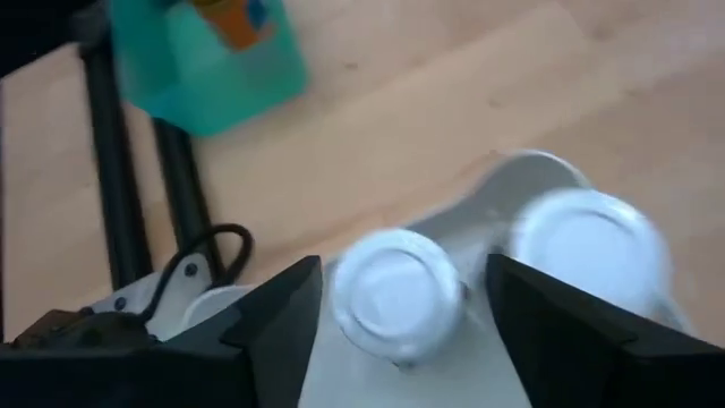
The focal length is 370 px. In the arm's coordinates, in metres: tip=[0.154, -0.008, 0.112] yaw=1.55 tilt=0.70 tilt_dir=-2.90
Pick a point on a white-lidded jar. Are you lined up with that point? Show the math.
White-lidded jar: at (397, 295)
Spot straight below the gripper: (406, 280)
Offset right in the picture ≈ -0.004 m
Offset up in the picture ≈ -0.005 m
Picture right, in the arm's axes = (cos(yaw), sin(yaw)) = (cos(1.55), sin(1.55)) = (0.021, 1.000)
Picture up, in the arm's axes = (-sin(yaw), cos(yaw)) = (-1.000, 0.021)
Move = offset right · picture right + offset up · picture up = -0.004 · (0.021, 1.000) + (-0.005) · (-1.000, 0.021) = (0.005, -0.004) m
New position = tip + move = (0.154, -0.008) + (0.005, -0.004) = (0.159, -0.012) m
Length of the move = √(0.005² + (-0.004)²) = 0.006 m
Lined up (within 0.02 m)? 0.006 < 0.02, so yes
